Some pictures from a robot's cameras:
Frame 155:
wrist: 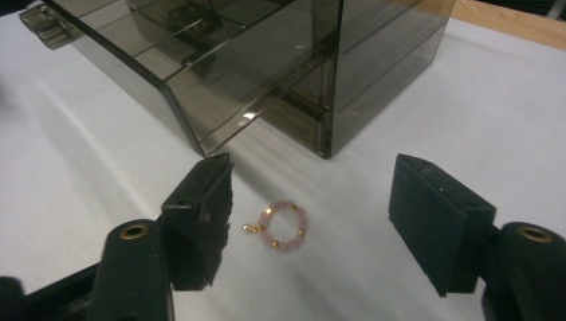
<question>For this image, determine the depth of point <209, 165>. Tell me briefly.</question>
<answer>0.09 m.</answer>
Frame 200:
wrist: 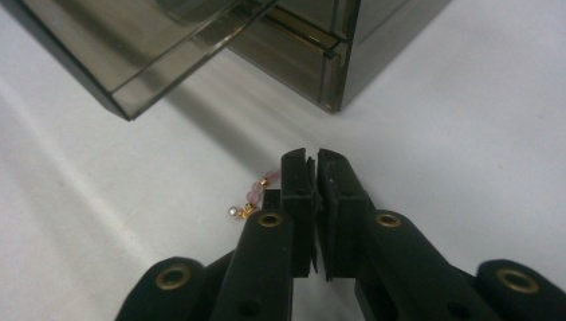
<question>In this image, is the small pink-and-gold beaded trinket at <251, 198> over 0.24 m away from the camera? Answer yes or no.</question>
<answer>no</answer>
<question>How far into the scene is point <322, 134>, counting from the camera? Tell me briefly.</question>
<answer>Close to 0.13 m.</answer>
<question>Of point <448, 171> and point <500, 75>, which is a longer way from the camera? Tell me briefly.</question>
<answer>Point <500, 75> sits farther back.</answer>
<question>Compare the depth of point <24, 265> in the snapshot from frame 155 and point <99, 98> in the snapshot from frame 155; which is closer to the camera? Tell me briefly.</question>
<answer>I'd say point <24, 265> in the snapshot from frame 155.</answer>
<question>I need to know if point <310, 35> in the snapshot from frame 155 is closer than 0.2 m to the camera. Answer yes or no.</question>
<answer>yes</answer>
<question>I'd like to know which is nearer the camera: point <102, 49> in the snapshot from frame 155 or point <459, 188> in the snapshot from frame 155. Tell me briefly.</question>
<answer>That's point <459, 188> in the snapshot from frame 155.</answer>
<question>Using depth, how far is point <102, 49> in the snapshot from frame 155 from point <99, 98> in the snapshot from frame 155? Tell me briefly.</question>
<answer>About 0.17 m apart.</answer>
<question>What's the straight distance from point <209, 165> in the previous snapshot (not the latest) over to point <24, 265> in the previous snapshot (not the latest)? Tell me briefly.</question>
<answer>Close to 0.14 m.</answer>
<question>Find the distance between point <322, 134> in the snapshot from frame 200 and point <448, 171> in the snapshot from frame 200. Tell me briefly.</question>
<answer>About 0.05 m.</answer>
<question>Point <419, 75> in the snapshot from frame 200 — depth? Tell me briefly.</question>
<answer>I'd say 0.14 m.</answer>
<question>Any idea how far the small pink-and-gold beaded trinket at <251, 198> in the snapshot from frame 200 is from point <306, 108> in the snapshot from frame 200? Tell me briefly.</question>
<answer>It's about 0.05 m.</answer>
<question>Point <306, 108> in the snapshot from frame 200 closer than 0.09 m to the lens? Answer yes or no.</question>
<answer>no</answer>
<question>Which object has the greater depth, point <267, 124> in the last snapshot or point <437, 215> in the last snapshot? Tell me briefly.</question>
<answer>Point <267, 124> in the last snapshot is further.</answer>
